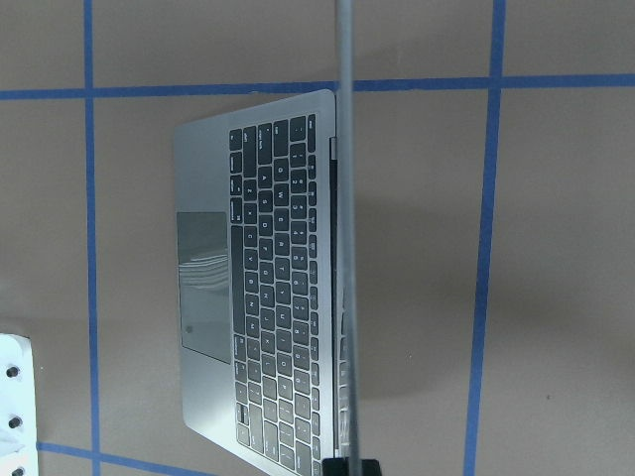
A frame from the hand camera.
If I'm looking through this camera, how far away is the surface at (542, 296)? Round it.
About 0.39 metres.
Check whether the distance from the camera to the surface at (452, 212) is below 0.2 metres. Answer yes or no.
No.
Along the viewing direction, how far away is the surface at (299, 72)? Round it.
About 0.43 metres.
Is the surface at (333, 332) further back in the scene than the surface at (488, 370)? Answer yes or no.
No.
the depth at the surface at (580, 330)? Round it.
About 0.39 metres.
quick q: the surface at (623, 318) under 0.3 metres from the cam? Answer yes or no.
No.
